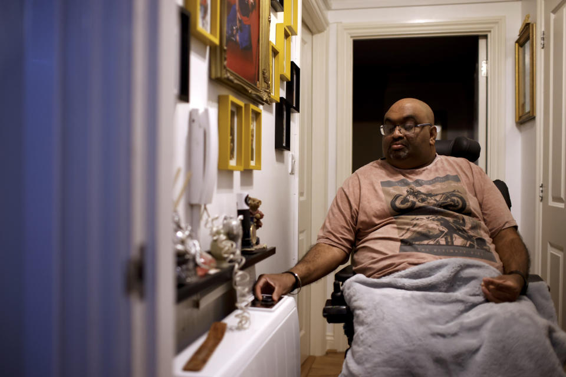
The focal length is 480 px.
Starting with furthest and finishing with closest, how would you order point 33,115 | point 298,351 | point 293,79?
point 293,79 → point 298,351 → point 33,115

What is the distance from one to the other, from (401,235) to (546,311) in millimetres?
491

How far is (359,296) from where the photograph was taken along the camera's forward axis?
1.41 metres

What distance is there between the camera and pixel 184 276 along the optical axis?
0.86 meters

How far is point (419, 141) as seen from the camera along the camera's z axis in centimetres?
187

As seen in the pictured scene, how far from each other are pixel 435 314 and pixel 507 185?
1835 mm

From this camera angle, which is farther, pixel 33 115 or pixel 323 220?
pixel 323 220

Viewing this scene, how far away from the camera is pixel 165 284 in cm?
55

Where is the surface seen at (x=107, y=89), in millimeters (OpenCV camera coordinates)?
(-200, -112, 541)

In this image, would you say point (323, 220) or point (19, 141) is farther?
point (323, 220)

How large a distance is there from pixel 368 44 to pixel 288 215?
3.04 meters

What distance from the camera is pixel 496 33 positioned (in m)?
2.85

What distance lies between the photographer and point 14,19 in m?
0.71

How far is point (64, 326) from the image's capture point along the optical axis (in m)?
0.57

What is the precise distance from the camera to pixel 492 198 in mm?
1806

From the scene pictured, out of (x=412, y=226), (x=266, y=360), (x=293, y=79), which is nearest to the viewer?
(x=266, y=360)

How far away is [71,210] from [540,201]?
2.49 meters

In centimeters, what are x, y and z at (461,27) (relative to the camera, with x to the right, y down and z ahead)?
(108, -98, 289)

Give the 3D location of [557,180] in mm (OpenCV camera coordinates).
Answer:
(1291, -37, 2240)

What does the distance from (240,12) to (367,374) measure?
104cm

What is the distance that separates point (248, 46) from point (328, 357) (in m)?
2.18

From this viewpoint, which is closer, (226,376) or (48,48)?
(48,48)

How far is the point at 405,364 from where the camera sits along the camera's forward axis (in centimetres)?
126
